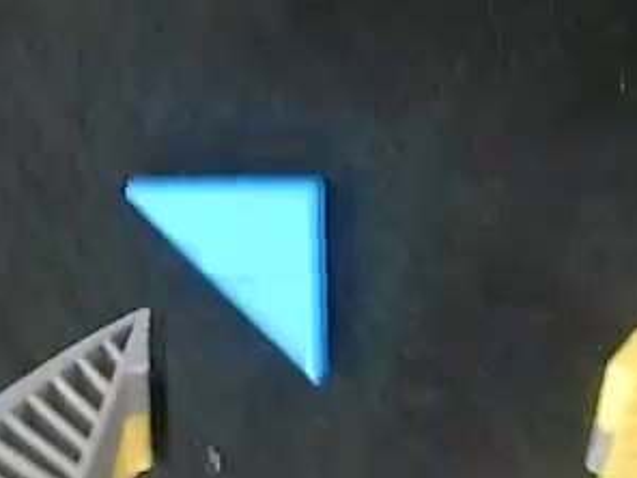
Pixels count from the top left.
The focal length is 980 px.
Depth reading at the point at x=401, y=246? Reply in plain English. -> It's roughly 16.6 cm from the lens.
Estimate the camera's range to the point at x=504, y=423. Reply in plain English. -> About 16.8 cm.
Checking: how far is the point at x=304, y=136 from my camera right now? Reply in plain English. -> 16.6 cm.
Could you estimate how far the point at x=448, y=110 is from the camera? Reply in plain English. -> Roughly 16.0 cm from the viewpoint.
Estimate how far the point at x=487, y=76 lies from the point at x=401, y=246 in the physical scene. Reply in plain English. -> They're about 3.1 cm apart.
